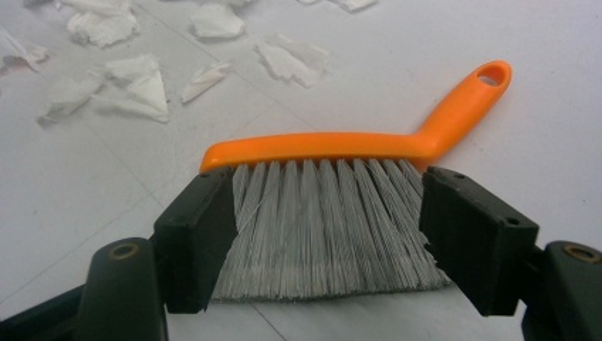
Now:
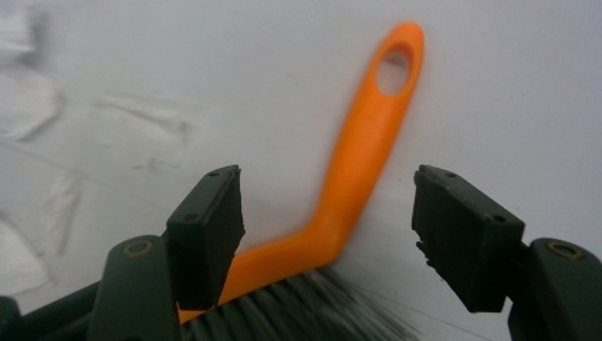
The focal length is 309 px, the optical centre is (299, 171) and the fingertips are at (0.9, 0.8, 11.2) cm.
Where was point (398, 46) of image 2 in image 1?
[494, 67]
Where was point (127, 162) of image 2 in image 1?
[271, 72]
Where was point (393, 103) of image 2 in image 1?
[489, 89]
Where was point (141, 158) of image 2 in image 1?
[283, 74]
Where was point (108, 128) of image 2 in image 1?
[267, 54]
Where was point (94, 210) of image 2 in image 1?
[228, 90]
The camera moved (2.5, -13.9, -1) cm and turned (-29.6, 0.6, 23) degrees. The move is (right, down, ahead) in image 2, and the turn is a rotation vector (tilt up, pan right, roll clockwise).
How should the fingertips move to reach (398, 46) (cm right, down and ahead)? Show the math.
Match in image 1: (494, 67)
Lens distortion: small
Corrected for the turn = (494, 67) rotated by (29.6, -0.6, -23) degrees = (464, -295)
Disparity in y = -295 - 46 = -341 px
Pixels from centre = -295 - 171 = -466 px
Depth = (focal length * move down - pixels from centre * move ahead) / disparity = (309 * (-13.9) - (-466) * (-1)) / (-341) = (-4295.1 - 466) / (-341) = -4761.1 / (-341) = 14.0 cm
Right of the camera = (x - centre x) * depth / focal length = (398 - 299) * 14.0 / 309 = 4.5 cm
Down from the camera = (y - centre y) * depth / focal length = (46 - 171) * 14.0 / 309 = -5.7 cm
Offset = (right, down, depth) - fingertips = (4.5, -5.7, 14.0) - (0.9, 0.8, 11.2) = (3.6, -6.5, 2.8) cm
Between the fingers? no
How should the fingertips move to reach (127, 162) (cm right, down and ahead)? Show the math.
Match in image 1: (271, 72)
Lens distortion: small
Corrected for the turn = (271, 72) rotated by (29.6, -0.6, -23) degrees = (166, -127)
Disparity in y = -127 - 162 = -289 px
Pixels from centre = -127 - 171 = -298 px
Depth = (focal length * move down - pixels from centre * move ahead) / disparity = (309 * (-13.9) - (-298) * (-1)) / (-289) = (-4295.1 - 298) / (-289) = -4593.1 / (-289) = 15.9 cm
Right of the camera = (x - centre x) * depth / focal length = (127 - 299) * 15.9 / 309 = -8.9 cm
Down from the camera = (y - centre y) * depth / focal length = (162 - 171) * 15.9 / 309 = -0.5 cm
Offset = (right, down, depth) - fingertips = (-8.9, -0.5, 15.9) - (0.9, 0.8, 11.2) = (-9.8, -1.3, 4.7) cm
Between the fingers? no
